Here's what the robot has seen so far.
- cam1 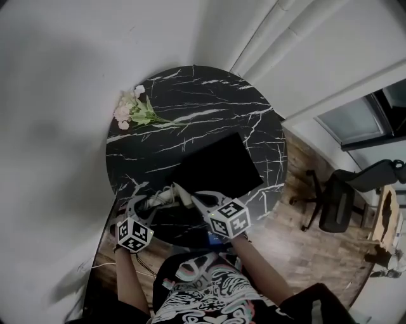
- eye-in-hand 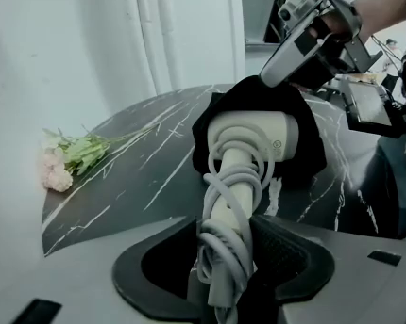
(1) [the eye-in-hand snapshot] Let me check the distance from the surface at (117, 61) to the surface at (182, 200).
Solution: 954 mm
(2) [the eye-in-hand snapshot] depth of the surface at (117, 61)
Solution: 680 mm
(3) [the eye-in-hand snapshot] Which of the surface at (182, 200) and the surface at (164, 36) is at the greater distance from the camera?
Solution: the surface at (164, 36)
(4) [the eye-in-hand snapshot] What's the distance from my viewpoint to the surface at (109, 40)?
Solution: 591 mm
